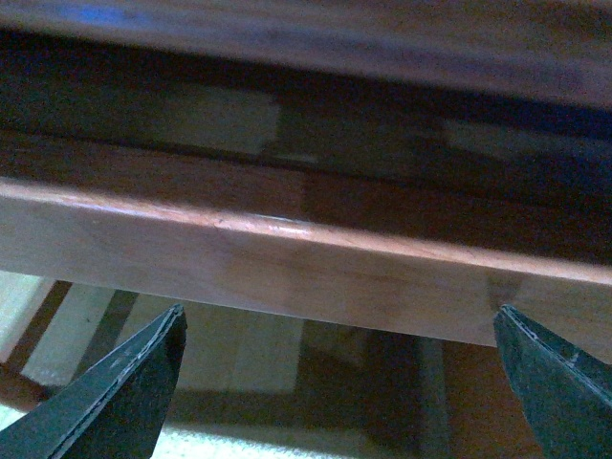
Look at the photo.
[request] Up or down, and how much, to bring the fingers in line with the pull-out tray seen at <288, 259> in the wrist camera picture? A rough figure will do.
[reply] 13 millimetres up
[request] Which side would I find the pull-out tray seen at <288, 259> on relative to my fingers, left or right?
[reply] left
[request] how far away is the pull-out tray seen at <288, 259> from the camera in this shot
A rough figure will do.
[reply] roughly 101 millimetres
